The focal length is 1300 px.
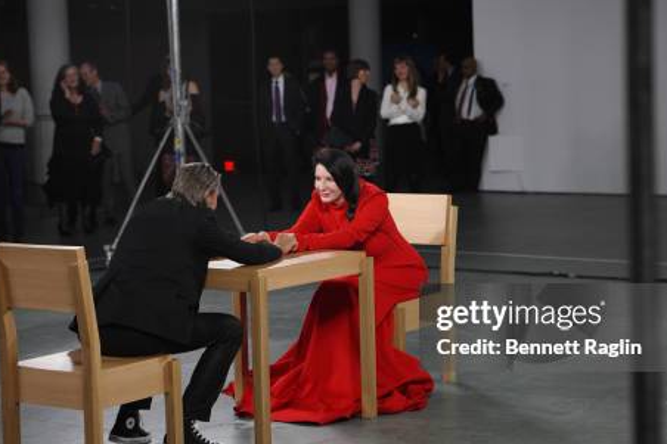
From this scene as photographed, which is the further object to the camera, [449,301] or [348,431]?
[449,301]

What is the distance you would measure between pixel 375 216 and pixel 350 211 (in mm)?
135

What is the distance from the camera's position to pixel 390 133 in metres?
11.8

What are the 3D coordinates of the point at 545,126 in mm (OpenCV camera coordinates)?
(2042, -925, 12497)

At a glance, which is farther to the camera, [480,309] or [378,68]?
[378,68]

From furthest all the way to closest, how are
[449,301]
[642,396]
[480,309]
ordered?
[449,301]
[480,309]
[642,396]

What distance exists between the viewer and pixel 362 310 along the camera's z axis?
4.83 m

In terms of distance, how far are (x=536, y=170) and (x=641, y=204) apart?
460 inches

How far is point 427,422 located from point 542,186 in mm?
8149

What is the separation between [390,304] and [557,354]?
83 centimetres

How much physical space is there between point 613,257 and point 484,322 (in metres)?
4.75

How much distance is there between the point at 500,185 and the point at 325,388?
8.25 m

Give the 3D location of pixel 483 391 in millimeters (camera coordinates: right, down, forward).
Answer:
(600, 680, 5191)

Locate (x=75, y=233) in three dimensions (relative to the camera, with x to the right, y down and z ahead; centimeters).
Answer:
(-192, 9, 969)

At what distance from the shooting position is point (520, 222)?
10386 millimetres

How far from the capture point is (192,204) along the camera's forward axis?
14.1ft

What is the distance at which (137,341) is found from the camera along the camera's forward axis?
4.11 meters

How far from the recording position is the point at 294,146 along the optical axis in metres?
11.1

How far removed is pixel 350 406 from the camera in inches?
191

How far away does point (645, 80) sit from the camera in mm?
1088

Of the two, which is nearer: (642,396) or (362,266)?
(642,396)

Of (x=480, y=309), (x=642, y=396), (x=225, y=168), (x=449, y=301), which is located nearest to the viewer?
(x=642, y=396)

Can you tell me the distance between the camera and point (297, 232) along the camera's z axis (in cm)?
519
